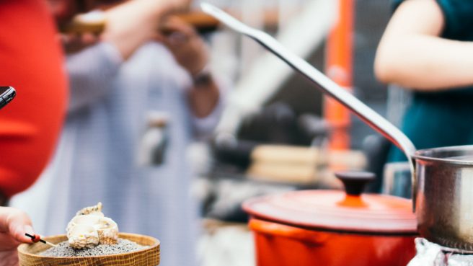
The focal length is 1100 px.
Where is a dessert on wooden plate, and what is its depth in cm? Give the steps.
Pixel: (90, 251)
Opposite edges: (19, 256), (159, 247)
Size in the image = √((159 − 19)² + (256 − 247)²) = 140 px
Actual size ≈ 14.2 cm
Depth = focal length × actual size / size in the image = 1100 × 14.2 / 140 = 111.6 cm
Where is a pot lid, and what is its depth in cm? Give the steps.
Pixel: (339, 208)
Opposite edges: (243, 204), (412, 213)
Size in the image = √((412 − 243)² + (213 − 204)²) = 169 px
Actual size ≈ 19.7 cm
Depth = focal length × actual size / size in the image = 1100 × 19.7 / 169 = 128.2 cm
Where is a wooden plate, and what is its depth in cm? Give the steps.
Pixel: (89, 262)
Opposite edges: (19, 265), (158, 259)
Size in the image = √((158 − 19)² + (265 − 259)²) = 139 px
Actual size ≈ 13.7 cm
Depth = focal length × actual size / size in the image = 1100 × 13.7 / 139 = 108.4 cm
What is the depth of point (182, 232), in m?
1.827
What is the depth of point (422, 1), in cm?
139.0
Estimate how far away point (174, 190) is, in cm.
182.2
